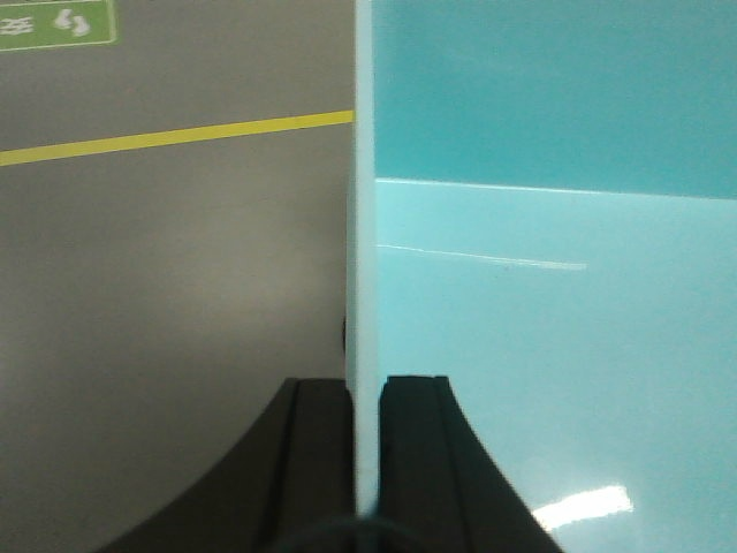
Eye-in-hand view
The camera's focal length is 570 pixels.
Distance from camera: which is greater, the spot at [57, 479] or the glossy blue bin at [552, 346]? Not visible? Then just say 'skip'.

the spot at [57, 479]

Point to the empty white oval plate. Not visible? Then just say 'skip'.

skip

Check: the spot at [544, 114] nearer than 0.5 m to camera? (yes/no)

yes

